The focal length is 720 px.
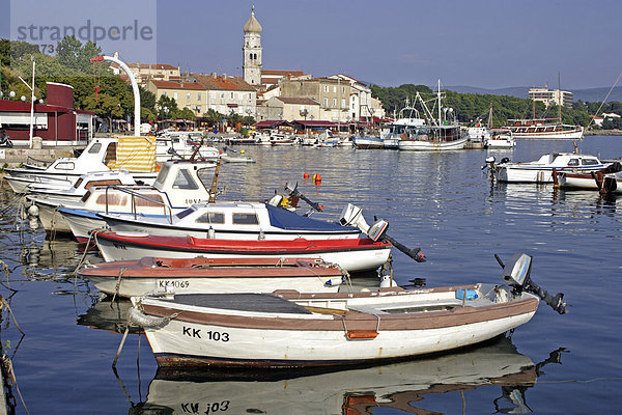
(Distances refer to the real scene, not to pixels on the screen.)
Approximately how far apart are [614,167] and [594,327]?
33019 millimetres

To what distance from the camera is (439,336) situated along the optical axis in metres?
13.8

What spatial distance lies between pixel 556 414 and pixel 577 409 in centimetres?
48

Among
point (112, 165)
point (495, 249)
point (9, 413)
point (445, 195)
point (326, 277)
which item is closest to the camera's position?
point (9, 413)

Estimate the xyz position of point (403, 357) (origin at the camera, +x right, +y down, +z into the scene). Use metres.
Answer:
(1.77, 2.85, 13.80)

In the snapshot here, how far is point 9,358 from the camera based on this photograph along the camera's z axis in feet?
45.1

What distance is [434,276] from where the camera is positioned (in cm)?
2122

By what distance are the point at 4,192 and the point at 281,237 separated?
23.7 m

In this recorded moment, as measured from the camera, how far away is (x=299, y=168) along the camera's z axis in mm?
68625

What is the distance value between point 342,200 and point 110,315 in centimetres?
2478

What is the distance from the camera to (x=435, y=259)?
23.7m

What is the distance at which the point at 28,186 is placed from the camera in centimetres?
3072

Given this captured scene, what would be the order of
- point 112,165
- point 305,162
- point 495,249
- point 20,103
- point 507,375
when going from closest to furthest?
1. point 507,375
2. point 495,249
3. point 112,165
4. point 20,103
5. point 305,162

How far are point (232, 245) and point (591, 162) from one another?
36.2m

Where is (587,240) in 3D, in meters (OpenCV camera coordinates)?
(10.63, 1.26, 27.89)

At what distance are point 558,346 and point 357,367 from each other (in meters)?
4.76

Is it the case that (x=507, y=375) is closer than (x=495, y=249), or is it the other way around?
(x=507, y=375)

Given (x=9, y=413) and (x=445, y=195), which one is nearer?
(x=9, y=413)

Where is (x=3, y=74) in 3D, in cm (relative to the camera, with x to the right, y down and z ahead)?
(-3245, -1406, 7650)

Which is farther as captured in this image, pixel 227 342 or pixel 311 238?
pixel 311 238

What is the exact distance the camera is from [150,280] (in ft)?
53.6

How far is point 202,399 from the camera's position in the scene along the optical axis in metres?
12.2

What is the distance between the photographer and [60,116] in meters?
55.6
